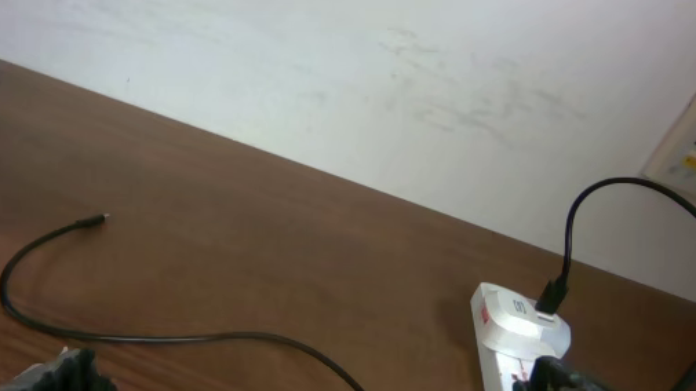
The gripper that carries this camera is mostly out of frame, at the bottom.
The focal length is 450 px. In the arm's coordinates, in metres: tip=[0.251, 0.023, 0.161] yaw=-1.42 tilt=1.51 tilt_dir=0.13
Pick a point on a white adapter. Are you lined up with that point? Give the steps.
White adapter: at (521, 335)
Going straight down, the gripper lands: below the picture
Error right in the picture ~ 0.199 m
Error up in the picture ~ 0.193 m
Picture right, in the arm's axes = (cos(yaw), sin(yaw)) = (cos(-1.42), sin(-1.42)) = (0.150, -0.989)
Picture up, in the arm's axes = (-sin(yaw), cos(yaw)) = (0.989, 0.150)
Move = error right * picture right + error up * picture up = 0.199 * (0.150, -0.989) + 0.193 * (0.989, 0.150) = (0.221, -0.168) m
Goal = tip + move = (0.251, 0.023) + (0.221, -0.168) = (0.472, -0.145) m
Distance to move = sqrt(0.221**2 + (-0.168)**2) = 0.278 m
Lined up (within 0.02 m)? 0.278 >= 0.02, so no
